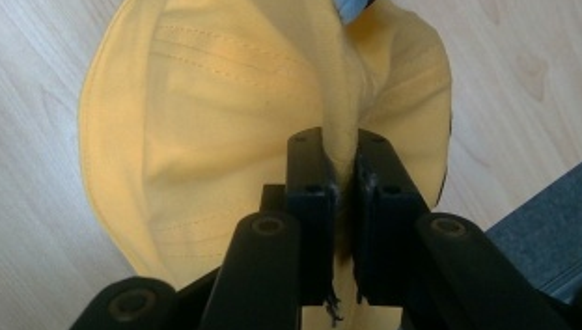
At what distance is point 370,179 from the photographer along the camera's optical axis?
0.08 metres

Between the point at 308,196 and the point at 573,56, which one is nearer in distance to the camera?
the point at 308,196

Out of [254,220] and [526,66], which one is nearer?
[254,220]

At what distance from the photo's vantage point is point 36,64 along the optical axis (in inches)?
9.32

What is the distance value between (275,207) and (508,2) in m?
0.28

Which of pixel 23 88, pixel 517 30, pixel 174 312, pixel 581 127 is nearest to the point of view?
pixel 174 312

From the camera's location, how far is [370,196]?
0.266ft

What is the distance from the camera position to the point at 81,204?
0.25 m

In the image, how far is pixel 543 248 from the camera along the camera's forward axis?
1.06 meters

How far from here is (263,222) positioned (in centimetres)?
7.6

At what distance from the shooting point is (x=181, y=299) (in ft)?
0.21

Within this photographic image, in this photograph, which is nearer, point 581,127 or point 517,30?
point 517,30

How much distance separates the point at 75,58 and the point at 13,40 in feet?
0.11

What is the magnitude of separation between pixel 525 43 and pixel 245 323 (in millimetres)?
316

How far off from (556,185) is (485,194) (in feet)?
2.99

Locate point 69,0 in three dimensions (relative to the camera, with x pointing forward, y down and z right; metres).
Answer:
(0.234, -0.097, -0.131)

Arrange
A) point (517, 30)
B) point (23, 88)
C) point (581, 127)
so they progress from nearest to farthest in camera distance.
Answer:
point (23, 88), point (517, 30), point (581, 127)

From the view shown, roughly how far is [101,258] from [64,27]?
14.4 centimetres

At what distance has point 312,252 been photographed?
0.269 ft

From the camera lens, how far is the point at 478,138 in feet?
0.97

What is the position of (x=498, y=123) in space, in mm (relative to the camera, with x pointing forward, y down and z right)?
(297, -30, 154)

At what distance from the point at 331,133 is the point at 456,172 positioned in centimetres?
23.0

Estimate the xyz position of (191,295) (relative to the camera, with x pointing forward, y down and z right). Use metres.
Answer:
(0.067, 0.021, -0.016)
